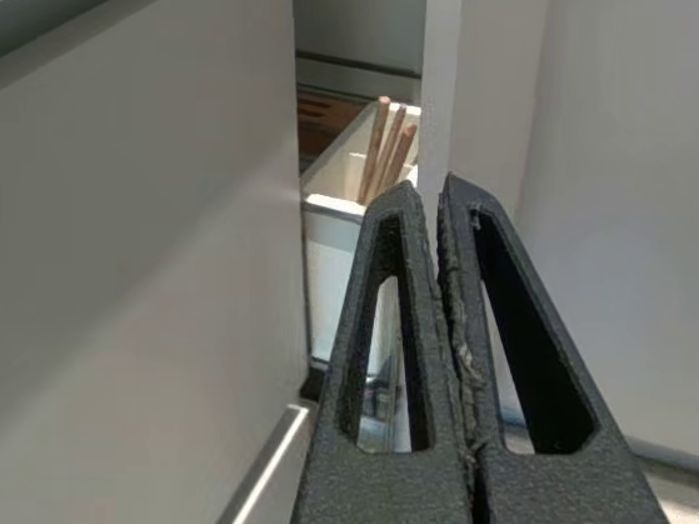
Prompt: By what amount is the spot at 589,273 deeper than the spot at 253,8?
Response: That's about 485 millimetres.

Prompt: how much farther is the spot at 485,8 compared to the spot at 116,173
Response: 126 millimetres.

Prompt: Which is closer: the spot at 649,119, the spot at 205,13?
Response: That's the spot at 205,13.

